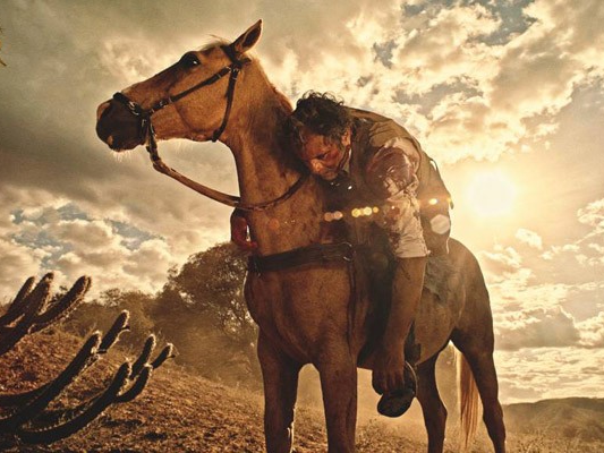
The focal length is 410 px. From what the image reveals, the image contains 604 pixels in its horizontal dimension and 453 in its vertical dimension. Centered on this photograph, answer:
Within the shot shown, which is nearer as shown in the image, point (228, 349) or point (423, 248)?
point (423, 248)

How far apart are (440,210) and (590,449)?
15663 millimetres

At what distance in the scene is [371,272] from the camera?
3003mm

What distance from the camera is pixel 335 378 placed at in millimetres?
2514

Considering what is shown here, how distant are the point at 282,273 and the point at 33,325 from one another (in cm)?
209

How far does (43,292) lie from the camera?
3063mm

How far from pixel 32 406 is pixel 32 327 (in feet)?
2.36

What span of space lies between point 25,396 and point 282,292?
7.14 ft

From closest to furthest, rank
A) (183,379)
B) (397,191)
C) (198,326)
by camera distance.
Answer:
(397,191) < (183,379) < (198,326)

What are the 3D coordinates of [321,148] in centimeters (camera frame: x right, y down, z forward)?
(13, -52, 275)

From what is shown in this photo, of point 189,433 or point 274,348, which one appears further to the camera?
point 189,433

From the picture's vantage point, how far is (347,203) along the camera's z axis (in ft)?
9.75

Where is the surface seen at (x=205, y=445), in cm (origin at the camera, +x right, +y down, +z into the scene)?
(-114, 260, 482)

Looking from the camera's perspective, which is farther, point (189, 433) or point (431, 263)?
point (189, 433)

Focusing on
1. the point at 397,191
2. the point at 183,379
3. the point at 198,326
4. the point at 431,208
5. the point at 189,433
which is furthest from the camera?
the point at 198,326

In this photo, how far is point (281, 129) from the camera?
9.89 feet

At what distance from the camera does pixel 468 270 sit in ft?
17.1

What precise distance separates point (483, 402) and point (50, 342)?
7649 millimetres

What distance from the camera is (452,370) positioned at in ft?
146

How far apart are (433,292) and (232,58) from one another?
2.64 metres

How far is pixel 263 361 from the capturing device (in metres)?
3.01

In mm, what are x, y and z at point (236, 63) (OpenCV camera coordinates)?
(-490, -1212, 3039)

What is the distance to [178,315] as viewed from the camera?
34.2 meters
